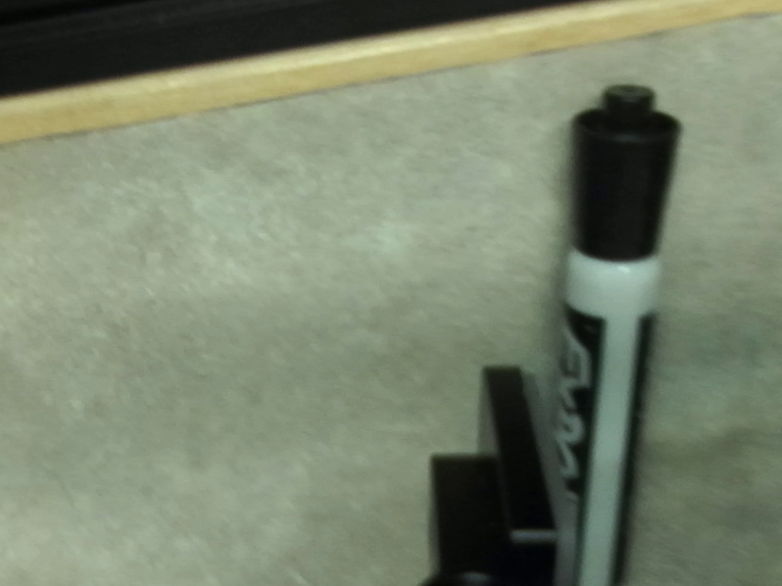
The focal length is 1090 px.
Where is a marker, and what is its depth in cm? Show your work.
Location: (627, 134)
Opposite edges: (558, 359), (645, 370)
Size in pixels = sqrt((645 - 558)^2 + (370 - 359)^2) = 88 px
True size: about 1.6 cm
Depth = focal length * true size / size in pixels = 1090 * 1.6 / 88 = 19.8 cm
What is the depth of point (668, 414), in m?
0.23
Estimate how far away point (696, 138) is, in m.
0.20
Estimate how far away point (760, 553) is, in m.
0.24
